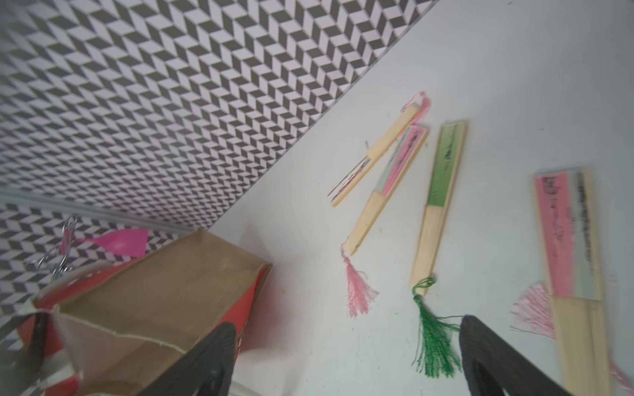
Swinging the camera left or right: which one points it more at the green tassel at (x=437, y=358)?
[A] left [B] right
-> [B]
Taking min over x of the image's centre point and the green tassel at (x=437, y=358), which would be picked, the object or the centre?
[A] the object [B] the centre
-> [B]
